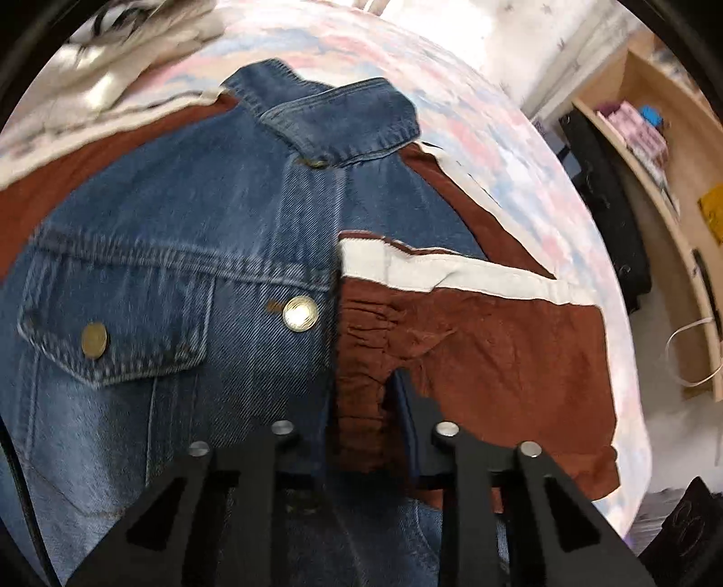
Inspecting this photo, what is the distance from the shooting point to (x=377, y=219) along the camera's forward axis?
17.4cm

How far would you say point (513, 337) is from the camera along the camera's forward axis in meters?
0.173

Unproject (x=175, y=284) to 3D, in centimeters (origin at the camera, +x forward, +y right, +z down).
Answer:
(10.9, -8.6, -1.1)

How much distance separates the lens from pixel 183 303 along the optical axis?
0.109 metres

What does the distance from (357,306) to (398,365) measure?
0.033 meters

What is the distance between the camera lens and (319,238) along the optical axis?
15.1 cm

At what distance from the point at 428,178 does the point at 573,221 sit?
38.2 cm

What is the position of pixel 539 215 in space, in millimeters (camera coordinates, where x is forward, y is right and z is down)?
(321, 256, -130)

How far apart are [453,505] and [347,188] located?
0.177 metres

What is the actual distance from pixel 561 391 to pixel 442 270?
0.482 feet

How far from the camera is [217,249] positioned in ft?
0.405

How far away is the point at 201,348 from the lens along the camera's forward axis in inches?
4.20

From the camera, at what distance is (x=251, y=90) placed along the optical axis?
0.528 ft

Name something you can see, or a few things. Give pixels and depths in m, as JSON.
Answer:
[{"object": "gathered cuff", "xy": [362, 316], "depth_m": 0.120}, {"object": "blue denim jacket", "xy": [181, 226], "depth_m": 0.118}]

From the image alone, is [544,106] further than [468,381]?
Yes

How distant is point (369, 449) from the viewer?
0.102 meters

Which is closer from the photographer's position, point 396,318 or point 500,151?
point 396,318

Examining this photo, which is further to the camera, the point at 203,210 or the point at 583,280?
the point at 583,280
